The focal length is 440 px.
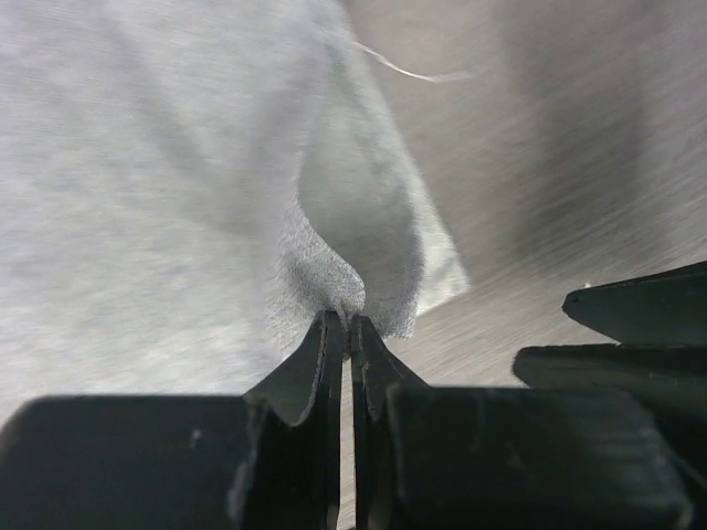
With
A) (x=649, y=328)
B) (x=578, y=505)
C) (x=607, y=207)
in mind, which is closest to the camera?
(x=578, y=505)

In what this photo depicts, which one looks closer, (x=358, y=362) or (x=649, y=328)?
(x=358, y=362)

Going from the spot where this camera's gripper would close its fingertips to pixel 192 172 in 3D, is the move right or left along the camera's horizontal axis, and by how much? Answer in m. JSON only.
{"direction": "left", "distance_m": 0.060}

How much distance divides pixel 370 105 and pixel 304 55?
31 millimetres

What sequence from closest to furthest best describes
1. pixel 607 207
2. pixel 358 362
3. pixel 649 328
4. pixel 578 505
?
pixel 578 505
pixel 358 362
pixel 649 328
pixel 607 207

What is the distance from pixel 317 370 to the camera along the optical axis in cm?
9.1

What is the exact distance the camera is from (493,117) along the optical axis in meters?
0.181

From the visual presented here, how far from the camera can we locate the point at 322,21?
15.5 cm

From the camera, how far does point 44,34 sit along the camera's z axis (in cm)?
14.3

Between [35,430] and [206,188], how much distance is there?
15.1 cm

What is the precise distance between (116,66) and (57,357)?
129 mm

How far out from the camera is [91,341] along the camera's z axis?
0.193m

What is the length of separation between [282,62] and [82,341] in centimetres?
14.8

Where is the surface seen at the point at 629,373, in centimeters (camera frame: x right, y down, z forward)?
(8.7, 3.4, 13.6)

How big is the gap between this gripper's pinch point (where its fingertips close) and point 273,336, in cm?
6.9

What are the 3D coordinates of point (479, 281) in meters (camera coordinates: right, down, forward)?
(0.062, 0.007, 0.216)

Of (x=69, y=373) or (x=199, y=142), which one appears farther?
(x=69, y=373)

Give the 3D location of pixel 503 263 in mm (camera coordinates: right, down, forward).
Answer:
(73, -2, 214)

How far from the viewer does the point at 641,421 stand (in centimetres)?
3.3

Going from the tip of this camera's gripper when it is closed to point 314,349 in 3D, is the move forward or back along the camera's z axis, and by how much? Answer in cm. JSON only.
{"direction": "back", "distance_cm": 4.5}

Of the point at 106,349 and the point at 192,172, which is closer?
the point at 192,172

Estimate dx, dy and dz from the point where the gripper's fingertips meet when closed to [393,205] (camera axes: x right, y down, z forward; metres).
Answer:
(0.021, -0.045, 0.041)

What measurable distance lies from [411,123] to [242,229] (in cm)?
8.2

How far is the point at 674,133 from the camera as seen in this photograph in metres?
0.197

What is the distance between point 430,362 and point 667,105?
0.164m

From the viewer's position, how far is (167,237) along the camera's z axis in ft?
0.583

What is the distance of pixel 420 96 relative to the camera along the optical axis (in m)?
0.172
